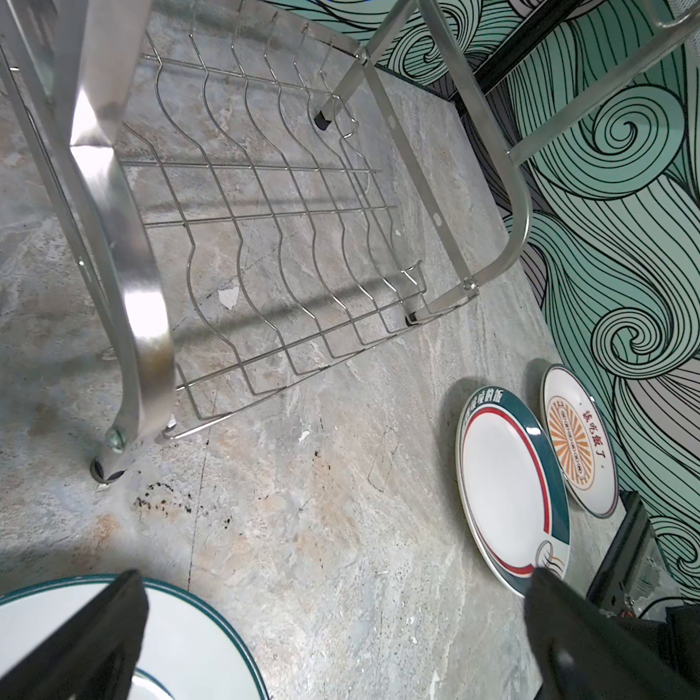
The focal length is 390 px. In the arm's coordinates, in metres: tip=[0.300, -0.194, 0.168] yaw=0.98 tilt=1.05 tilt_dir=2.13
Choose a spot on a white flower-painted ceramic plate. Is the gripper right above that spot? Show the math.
White flower-painted ceramic plate: at (508, 475)
Spot straight below the gripper: (158, 575)
Offset right in the image ≈ 0.368 m
Offset up in the image ≈ 0.085 m
Image right, in the arm's axes = (cos(yaw), sin(yaw)) = (cos(0.98), sin(0.98)) = (0.557, 0.830)
Image up, in the arm's axes = (-sin(yaw), cos(yaw)) = (-0.830, 0.557)
Move = offset right · image right + offset up · image up = 0.368 · (0.557, 0.830) + 0.085 · (-0.830, 0.557) = (0.134, 0.353) m
Goal = tip + move = (0.300, -0.194) + (0.134, 0.353) = (0.434, 0.159) m
Distance to move = √(0.134² + 0.353²) = 0.378 m
Lined up (within 0.02 m)? 0.378 ≥ 0.02, so no
